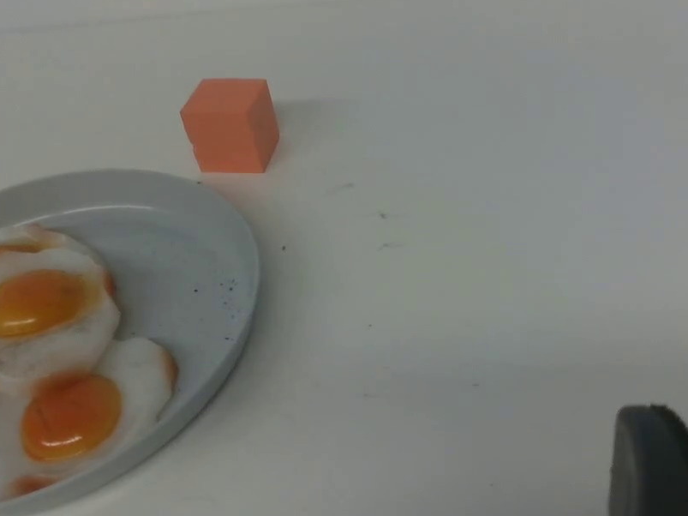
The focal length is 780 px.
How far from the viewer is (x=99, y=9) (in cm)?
57.9

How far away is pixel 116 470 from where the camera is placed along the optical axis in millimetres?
275

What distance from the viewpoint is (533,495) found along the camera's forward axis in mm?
255

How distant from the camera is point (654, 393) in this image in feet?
0.91

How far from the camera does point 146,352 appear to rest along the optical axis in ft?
1.04

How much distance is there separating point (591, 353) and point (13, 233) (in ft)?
0.91

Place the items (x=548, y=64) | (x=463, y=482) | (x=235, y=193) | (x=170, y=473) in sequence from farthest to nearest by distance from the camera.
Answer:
(x=548, y=64), (x=235, y=193), (x=170, y=473), (x=463, y=482)

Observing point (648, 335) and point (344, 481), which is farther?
point (648, 335)

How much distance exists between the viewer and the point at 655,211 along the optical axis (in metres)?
0.35

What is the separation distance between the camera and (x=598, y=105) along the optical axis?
42.0cm

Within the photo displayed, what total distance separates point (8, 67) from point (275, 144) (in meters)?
0.23

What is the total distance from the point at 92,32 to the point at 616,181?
38.7 centimetres

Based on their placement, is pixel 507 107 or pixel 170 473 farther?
pixel 507 107

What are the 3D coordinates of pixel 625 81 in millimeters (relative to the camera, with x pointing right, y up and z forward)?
(160, 101, 434)

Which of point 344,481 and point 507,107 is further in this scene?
point 507,107

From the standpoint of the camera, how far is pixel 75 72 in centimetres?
52.9

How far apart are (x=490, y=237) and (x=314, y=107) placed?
0.16m

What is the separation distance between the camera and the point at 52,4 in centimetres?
57.9

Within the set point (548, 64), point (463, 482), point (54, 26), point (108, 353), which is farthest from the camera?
point (54, 26)

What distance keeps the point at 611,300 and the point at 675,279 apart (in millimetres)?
30

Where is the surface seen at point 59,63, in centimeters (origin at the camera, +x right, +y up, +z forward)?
(-18.7, 12.9, 54.3)

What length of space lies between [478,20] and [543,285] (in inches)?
9.96

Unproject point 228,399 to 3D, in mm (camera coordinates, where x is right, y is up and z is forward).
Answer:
(-45, -55, 306)
